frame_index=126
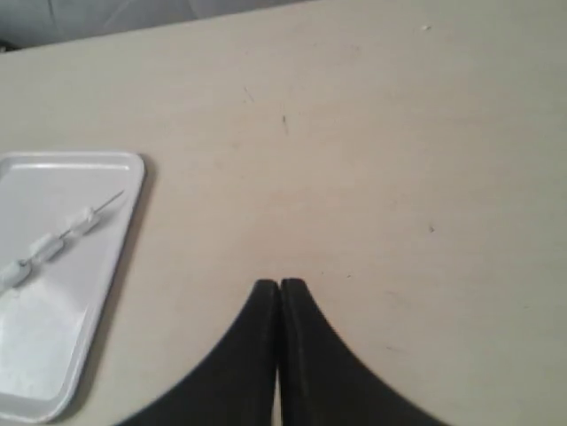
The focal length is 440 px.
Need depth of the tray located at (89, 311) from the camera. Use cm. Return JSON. {"estimate_cm": 38.9}
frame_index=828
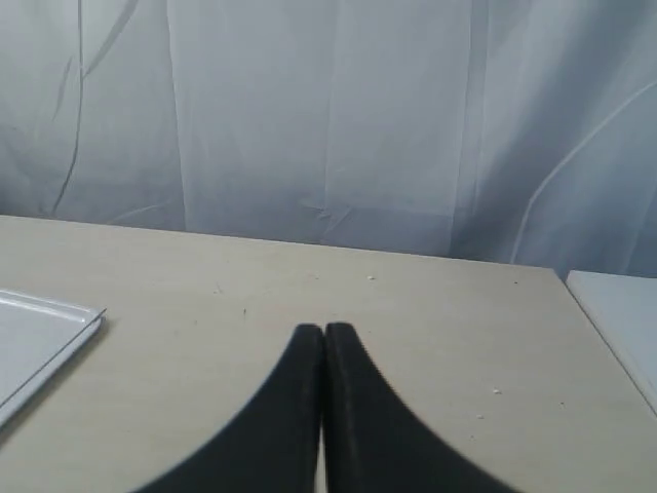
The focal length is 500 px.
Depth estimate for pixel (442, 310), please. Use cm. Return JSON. {"estimate_cm": 66.2}
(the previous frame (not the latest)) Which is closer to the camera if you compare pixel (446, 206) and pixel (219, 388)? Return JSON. {"estimate": "pixel (219, 388)"}
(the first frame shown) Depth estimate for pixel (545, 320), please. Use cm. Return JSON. {"estimate_cm": 31.8}
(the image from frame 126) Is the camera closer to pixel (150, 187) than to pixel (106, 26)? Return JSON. {"estimate": true}
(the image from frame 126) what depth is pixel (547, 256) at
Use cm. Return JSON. {"estimate_cm": 33.9}
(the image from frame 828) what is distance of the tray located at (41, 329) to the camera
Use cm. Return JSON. {"estimate_cm": 55.0}
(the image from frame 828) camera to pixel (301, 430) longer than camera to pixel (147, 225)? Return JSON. {"estimate": false}
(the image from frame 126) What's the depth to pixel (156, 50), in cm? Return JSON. {"estimate_cm": 55.9}
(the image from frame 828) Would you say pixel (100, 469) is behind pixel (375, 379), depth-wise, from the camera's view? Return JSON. {"estimate": true}
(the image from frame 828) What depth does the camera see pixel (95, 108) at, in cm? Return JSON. {"estimate_cm": 83.0}
